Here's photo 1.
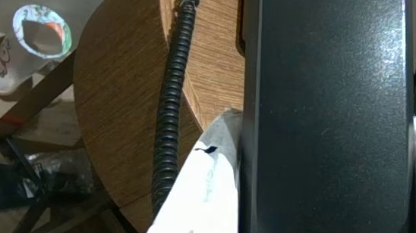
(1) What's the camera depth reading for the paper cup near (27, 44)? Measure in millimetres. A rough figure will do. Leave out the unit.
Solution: 845
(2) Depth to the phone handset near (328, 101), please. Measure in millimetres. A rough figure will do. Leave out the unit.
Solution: 91
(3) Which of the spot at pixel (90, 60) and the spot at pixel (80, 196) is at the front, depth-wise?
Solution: spot at pixel (90, 60)
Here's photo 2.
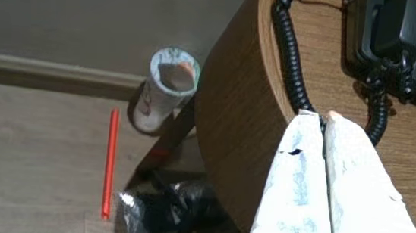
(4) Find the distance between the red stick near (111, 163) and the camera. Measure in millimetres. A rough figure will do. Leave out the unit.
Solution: 955
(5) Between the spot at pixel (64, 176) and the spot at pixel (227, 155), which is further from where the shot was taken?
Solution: spot at pixel (64, 176)
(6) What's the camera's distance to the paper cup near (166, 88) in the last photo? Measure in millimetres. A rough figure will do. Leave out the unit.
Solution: 886
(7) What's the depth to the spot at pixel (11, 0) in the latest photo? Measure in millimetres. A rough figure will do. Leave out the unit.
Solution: 789
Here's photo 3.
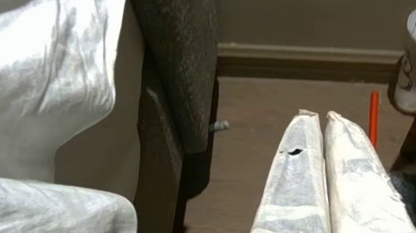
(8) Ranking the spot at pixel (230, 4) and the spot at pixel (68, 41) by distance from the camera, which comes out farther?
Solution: spot at pixel (230, 4)
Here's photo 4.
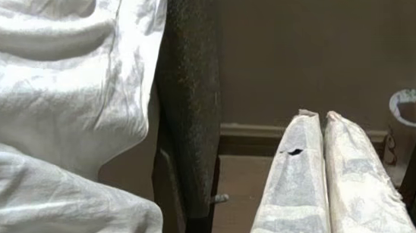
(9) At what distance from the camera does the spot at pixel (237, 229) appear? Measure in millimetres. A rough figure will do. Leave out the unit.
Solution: 899
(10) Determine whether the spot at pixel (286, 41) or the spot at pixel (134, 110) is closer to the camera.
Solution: spot at pixel (134, 110)
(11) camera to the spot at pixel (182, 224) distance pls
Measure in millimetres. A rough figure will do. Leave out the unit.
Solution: 730
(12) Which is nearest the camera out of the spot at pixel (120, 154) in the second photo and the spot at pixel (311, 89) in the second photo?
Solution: spot at pixel (311, 89) in the second photo
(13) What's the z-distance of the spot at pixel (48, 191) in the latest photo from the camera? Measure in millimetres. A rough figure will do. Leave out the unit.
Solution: 262
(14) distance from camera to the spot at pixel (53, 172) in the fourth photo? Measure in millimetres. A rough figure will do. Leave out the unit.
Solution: 265
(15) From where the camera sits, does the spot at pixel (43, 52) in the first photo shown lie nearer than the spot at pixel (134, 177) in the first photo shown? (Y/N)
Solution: N.
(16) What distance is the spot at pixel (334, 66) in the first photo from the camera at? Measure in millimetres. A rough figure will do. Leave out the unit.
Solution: 92
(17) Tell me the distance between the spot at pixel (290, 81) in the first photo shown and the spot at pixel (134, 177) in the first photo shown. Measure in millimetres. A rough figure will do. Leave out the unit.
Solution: 384
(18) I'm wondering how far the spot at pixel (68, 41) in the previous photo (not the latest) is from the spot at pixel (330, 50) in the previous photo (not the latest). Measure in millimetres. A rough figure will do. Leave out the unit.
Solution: 698
